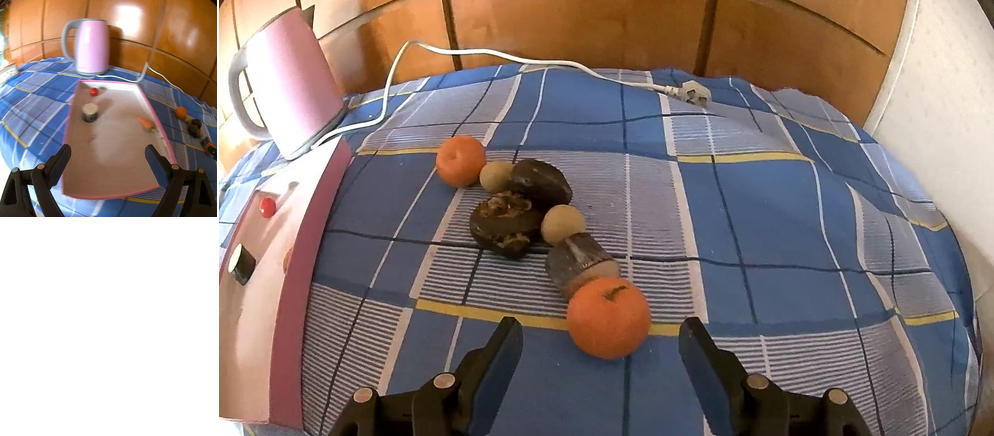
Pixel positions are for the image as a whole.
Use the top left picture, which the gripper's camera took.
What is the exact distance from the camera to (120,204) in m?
0.107

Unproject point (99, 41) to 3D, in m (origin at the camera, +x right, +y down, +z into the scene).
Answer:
(-0.031, -0.252, 0.327)

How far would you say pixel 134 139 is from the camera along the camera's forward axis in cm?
19.9

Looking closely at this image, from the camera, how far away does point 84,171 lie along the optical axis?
0.460ft

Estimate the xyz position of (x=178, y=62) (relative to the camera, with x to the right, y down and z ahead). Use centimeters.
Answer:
(36.2, -24.8, 40.8)

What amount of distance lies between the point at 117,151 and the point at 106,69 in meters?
0.351

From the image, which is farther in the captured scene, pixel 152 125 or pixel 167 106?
pixel 167 106

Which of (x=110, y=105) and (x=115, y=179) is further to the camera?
(x=110, y=105)

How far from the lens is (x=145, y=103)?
10.52 inches

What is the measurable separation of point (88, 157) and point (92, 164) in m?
0.015

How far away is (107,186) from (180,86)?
0.597 meters

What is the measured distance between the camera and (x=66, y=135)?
15.9cm

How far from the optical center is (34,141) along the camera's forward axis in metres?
0.163

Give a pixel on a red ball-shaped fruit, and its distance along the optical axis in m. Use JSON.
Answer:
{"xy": [94, 91], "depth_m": 0.281}

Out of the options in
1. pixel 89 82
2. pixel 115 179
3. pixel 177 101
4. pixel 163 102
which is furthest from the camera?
pixel 177 101

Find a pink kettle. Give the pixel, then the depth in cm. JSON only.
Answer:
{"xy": [90, 47], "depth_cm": 32.9}

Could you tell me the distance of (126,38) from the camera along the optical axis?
0.435 metres

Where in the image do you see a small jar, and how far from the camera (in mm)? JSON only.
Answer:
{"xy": [90, 112], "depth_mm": 207}

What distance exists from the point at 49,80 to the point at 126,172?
0.419 meters

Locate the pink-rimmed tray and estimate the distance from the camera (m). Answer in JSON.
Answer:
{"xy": [155, 117], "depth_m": 0.219}

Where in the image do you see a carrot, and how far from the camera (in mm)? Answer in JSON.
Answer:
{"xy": [146, 123], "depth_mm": 216}

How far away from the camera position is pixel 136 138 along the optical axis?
7.96 inches
